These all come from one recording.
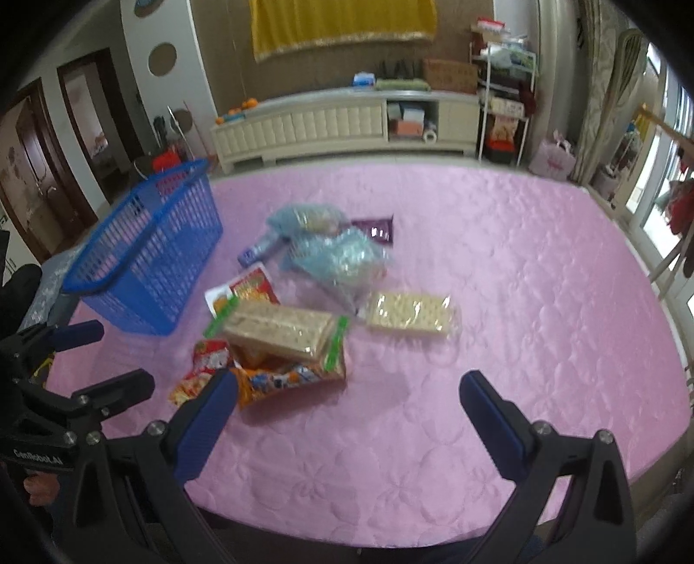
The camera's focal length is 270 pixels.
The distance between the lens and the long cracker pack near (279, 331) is 23 cm.
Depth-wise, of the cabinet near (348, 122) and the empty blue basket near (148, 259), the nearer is the empty blue basket.
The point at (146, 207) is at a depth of 34 cm.
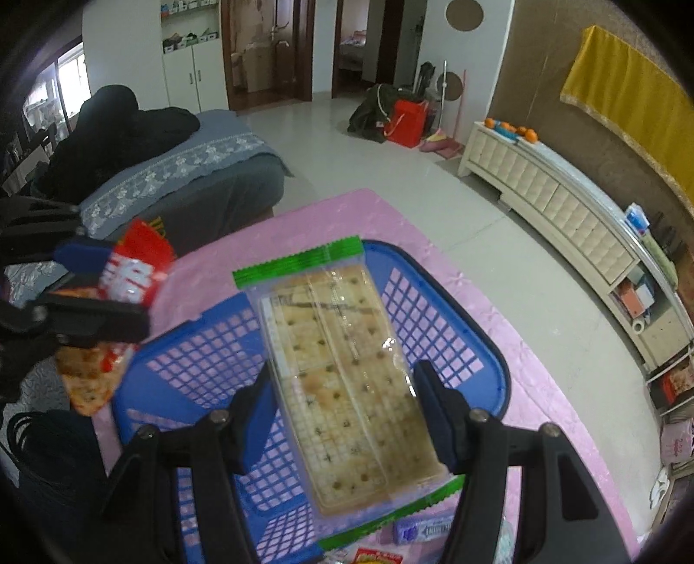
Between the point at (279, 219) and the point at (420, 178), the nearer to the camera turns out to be the point at (279, 219).
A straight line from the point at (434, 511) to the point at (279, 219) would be 42 cm long.
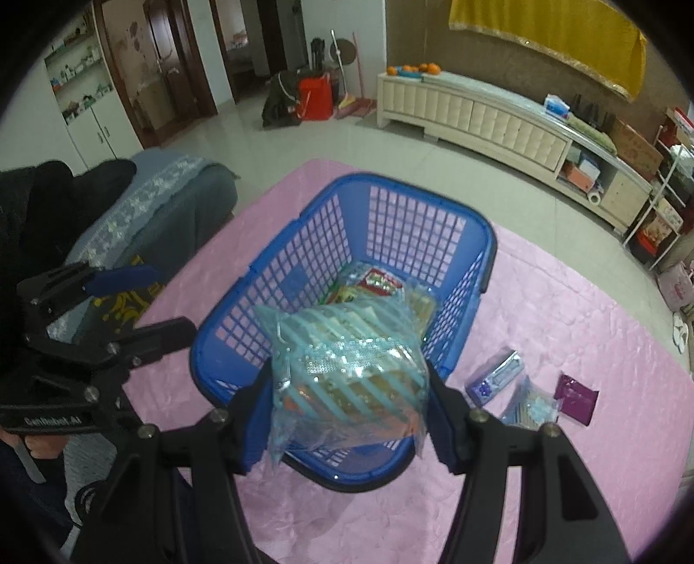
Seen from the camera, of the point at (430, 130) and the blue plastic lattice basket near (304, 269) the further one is the point at (430, 130).
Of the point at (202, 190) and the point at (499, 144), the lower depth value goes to the point at (202, 190).
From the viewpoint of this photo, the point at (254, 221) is 39 cm away.
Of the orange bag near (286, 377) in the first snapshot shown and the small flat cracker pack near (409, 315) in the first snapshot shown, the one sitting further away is the small flat cracker pack.
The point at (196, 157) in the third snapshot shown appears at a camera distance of 57 cm.
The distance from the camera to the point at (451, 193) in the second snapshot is 123 cm.
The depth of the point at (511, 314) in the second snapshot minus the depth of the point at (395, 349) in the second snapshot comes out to 74 cm.
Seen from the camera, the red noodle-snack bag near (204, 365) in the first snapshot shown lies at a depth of 24 cm.
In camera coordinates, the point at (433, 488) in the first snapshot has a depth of 16 cm.
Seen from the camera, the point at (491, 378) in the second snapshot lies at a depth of 15 cm.
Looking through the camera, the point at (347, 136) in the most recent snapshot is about 135 cm away.
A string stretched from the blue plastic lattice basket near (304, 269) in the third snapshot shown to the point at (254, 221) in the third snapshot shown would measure 18 cm.
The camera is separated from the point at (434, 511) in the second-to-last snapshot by 18 cm.
